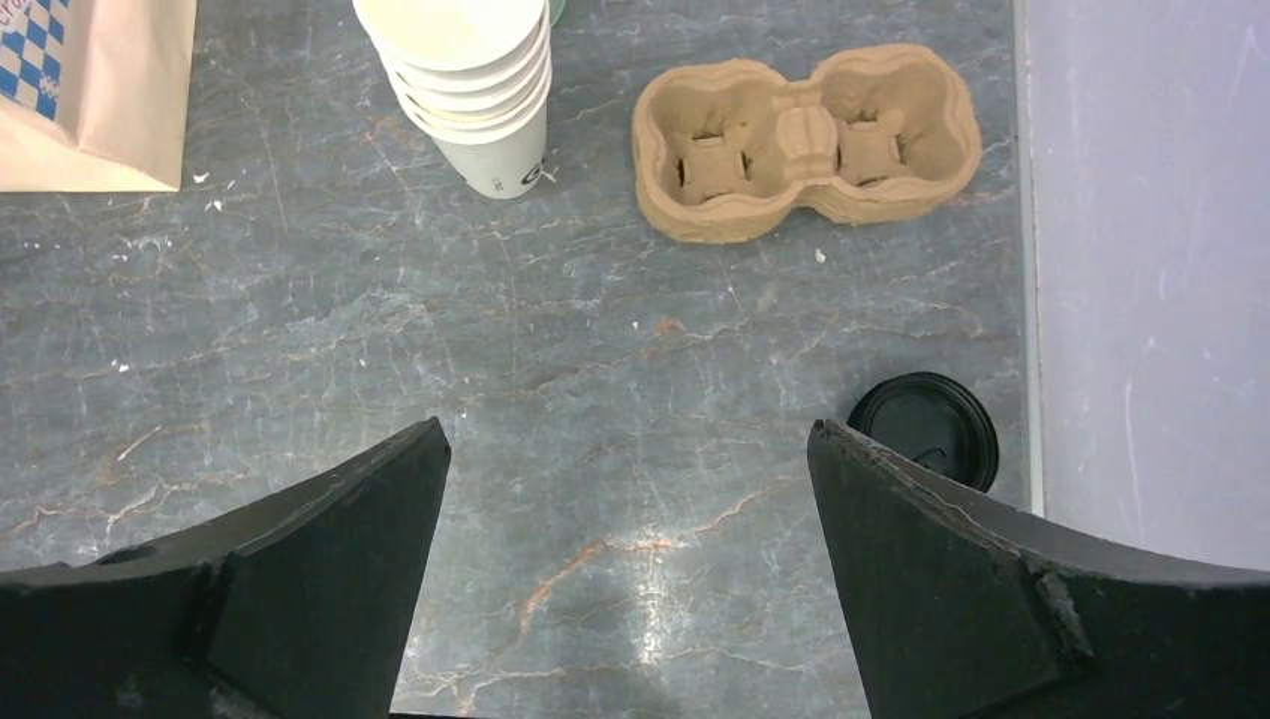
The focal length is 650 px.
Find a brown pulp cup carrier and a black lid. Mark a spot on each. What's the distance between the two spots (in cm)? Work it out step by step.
Brown pulp cup carrier: at (852, 143), depth ≈ 44.5 cm
Black lid: at (918, 412), depth ≈ 42.7 cm
Difference in the image plane ≈ 18.8 cm
Depth difference = 44.5 − 42.7 = 1.8 cm
Straight-line distance = √(difference in the image plane² + depth difference²) = √(18.8² + 1.8²) = 18.9 cm
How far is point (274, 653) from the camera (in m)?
0.079
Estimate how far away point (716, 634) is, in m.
0.426
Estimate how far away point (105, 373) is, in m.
0.438
